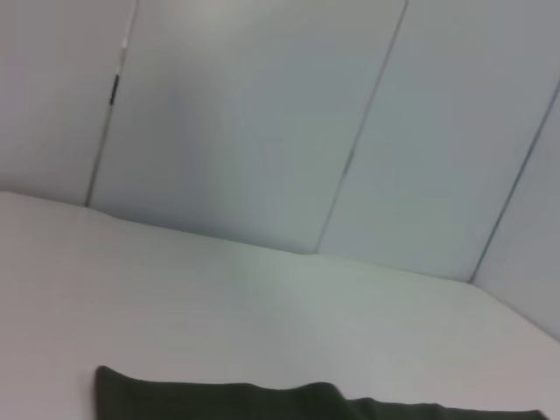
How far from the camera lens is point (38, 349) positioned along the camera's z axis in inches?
17.41

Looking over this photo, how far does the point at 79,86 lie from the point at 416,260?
2.212 feet

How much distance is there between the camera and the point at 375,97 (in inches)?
34.56

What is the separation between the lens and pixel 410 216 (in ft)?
3.254

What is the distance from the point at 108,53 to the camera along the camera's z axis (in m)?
0.705

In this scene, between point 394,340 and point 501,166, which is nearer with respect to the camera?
point 394,340

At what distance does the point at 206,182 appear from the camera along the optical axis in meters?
0.816

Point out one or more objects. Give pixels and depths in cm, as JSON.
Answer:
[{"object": "shirt", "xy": [262, 402], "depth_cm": 46.9}]

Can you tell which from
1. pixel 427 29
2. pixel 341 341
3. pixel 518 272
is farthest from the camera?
pixel 518 272

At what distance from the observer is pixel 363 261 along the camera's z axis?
0.983 metres

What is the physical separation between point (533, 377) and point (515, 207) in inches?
16.40

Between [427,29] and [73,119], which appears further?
[427,29]

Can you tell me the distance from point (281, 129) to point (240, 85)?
9.7cm

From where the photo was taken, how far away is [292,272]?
81.3 cm

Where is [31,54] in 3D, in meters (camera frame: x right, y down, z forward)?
(-0.303, -0.199, 0.674)

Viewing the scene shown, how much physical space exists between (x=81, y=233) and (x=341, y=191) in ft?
1.415

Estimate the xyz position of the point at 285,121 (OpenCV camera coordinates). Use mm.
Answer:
(18, -144, 830)

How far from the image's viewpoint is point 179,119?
2.519 ft
